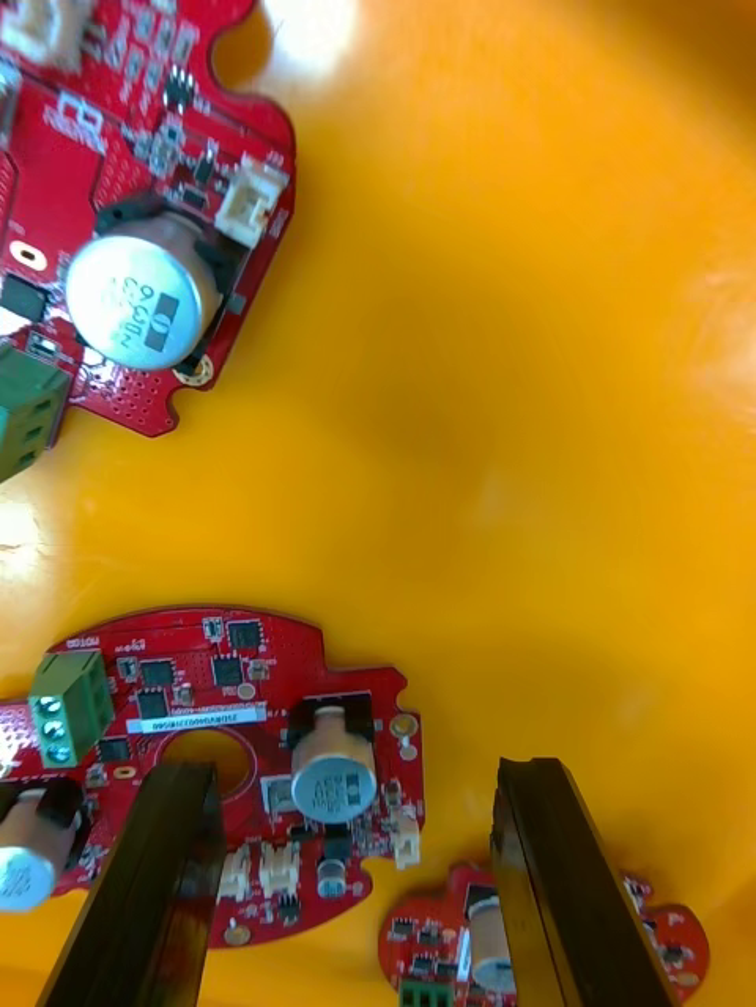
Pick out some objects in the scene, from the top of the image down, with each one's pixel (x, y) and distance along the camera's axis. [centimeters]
- red circuit board: [145, 110]; 7.3 cm
- red circuit board: [238, 672]; 12.3 cm
- red circuit board: [426, 936]; 17.2 cm

